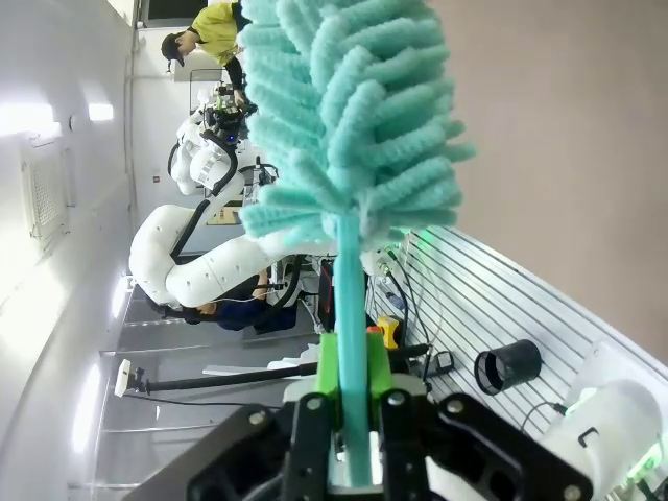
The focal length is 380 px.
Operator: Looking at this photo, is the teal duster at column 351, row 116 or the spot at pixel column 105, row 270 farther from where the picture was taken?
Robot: The spot at pixel column 105, row 270
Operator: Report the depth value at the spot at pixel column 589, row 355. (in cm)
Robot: 46.8 centimeters
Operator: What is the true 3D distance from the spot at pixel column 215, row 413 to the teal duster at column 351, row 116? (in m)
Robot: 3.413 meters
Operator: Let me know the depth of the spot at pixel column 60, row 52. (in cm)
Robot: 219.4 centimeters
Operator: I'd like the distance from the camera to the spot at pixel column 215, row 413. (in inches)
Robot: 118.6 inches
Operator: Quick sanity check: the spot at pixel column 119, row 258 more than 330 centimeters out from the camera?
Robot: Yes
